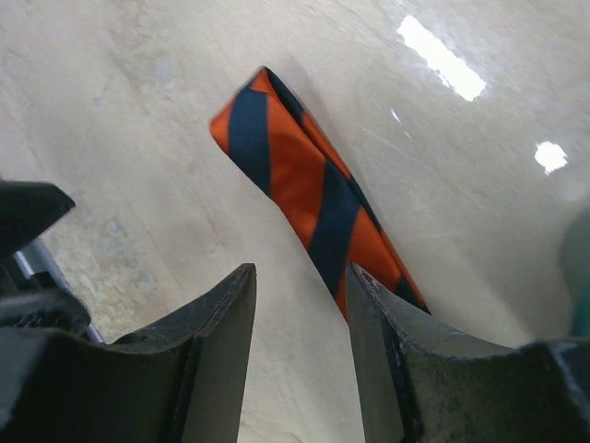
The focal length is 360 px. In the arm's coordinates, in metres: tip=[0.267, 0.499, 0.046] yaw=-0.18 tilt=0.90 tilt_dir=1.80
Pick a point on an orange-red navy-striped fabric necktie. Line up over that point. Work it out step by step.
Orange-red navy-striped fabric necktie: at (265, 131)
Spot straight below the gripper: (317, 263)
Gap right in the picture ~ -0.012 m
Gap up in the picture ~ 0.056 m
Picture right, in the arm's axes = (cos(yaw), sin(yaw)) = (cos(-0.18), sin(-0.18)) = (0.984, -0.179)
Picture up, in the arm's axes = (-sin(yaw), cos(yaw)) = (0.179, 0.984)
Move = gap right * picture right + gap up * picture up = -0.012 * (0.984, -0.179) + 0.056 * (0.179, 0.984) = (-0.002, 0.057) m
Goal = tip + move = (0.267, 0.499) + (-0.002, 0.057) = (0.265, 0.556) m
Length of the move = sqrt((-0.002)**2 + 0.057**2) = 0.057 m
Already lined up (within 0.02 m)? 0.057 >= 0.02, so no
